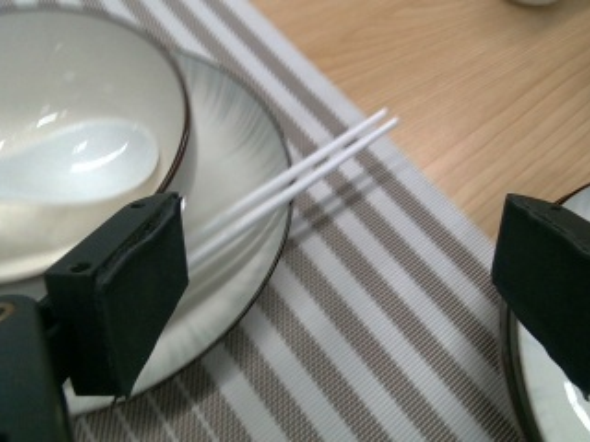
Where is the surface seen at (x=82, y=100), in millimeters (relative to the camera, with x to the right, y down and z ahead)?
(-95, -54, 183)

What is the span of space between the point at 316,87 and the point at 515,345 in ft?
0.585

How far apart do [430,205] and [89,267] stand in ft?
0.592

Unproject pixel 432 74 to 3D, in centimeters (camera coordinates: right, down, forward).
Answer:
(8.9, -9.5, 25.4)

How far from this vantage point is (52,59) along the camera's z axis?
0.170 m

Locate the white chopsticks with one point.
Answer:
[294, 185]

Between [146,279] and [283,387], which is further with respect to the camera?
[283,387]

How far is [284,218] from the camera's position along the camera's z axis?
173mm

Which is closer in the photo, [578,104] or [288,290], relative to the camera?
[288,290]

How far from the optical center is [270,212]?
0.181m

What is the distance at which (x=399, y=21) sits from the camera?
275mm

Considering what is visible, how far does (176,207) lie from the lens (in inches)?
3.81

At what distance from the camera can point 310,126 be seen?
0.766 feet

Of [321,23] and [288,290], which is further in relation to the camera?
[321,23]

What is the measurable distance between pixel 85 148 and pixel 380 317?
15.4cm

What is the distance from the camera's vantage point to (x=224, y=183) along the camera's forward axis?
0.206 metres

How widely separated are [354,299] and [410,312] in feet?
0.089

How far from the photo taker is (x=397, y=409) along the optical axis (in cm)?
17.0
